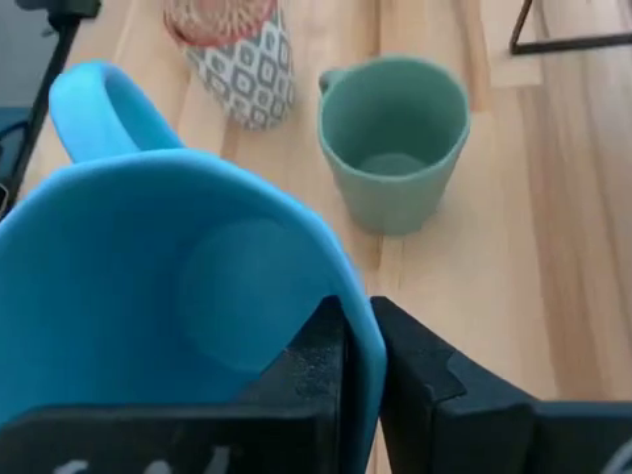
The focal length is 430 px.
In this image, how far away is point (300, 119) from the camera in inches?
14.94

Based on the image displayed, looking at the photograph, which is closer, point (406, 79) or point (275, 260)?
point (275, 260)

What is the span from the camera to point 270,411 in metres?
0.035

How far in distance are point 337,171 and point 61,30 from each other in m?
0.421

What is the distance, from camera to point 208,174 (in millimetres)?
91

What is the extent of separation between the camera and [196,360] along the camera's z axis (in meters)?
0.147

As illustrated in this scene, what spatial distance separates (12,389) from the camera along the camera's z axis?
0.098 metres

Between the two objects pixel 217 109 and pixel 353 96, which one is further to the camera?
pixel 217 109

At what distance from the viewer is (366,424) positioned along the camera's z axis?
0.078 meters

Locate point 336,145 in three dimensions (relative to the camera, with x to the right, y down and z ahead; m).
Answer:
(0.014, -0.061, 0.287)

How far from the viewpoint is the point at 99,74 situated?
11.2 cm

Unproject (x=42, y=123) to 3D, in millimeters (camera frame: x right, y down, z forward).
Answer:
(-275, -114, 426)

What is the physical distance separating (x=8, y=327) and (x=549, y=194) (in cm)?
33.4

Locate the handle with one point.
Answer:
(100, 103)

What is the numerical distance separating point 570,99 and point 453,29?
4.86 inches

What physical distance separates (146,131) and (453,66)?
324 mm

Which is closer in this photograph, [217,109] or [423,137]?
[423,137]

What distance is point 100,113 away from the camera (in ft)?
0.343
